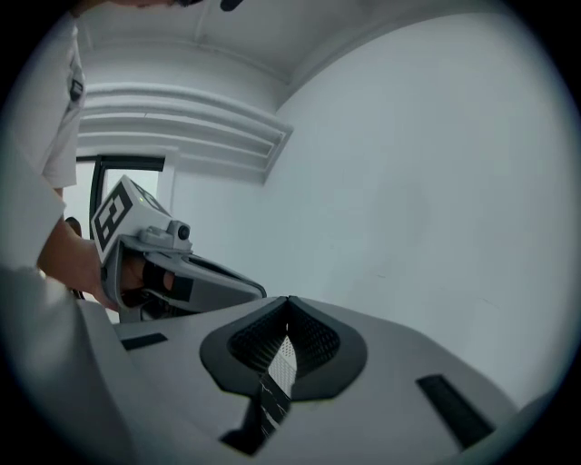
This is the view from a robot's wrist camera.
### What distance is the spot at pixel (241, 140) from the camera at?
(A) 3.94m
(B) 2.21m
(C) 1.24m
(C) 1.24m

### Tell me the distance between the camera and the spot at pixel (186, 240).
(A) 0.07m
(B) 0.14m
(B) 0.14m

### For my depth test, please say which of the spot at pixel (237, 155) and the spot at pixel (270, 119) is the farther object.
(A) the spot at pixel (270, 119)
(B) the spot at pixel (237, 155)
(B) the spot at pixel (237, 155)

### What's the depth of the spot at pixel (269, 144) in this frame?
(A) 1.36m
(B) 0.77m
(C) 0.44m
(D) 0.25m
(A) 1.36m

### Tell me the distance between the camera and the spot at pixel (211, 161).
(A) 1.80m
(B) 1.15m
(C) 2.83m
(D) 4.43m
(B) 1.15m

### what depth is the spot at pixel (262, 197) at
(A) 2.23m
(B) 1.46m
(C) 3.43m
(B) 1.46m

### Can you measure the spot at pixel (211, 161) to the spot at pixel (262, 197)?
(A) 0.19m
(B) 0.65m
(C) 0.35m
(B) 0.65m

